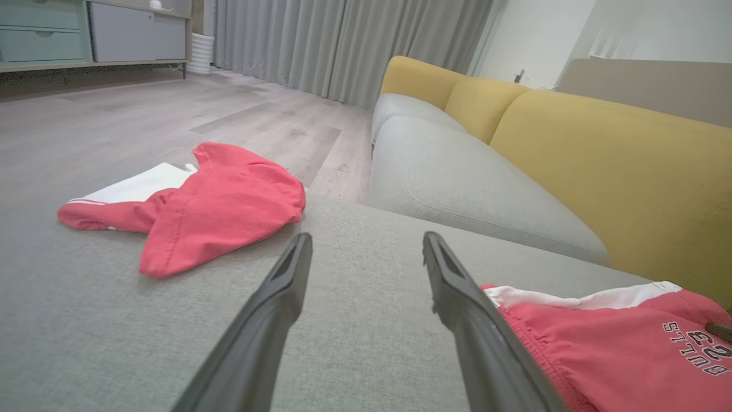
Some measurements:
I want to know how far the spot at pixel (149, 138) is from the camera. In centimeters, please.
Close to 127.8 centimeters.
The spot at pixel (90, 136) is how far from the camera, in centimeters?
It's roughly 115.1 centimeters from the lens.
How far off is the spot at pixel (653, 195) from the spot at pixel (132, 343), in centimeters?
I'd say 97.5 centimeters.
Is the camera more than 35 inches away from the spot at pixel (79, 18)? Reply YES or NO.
YES
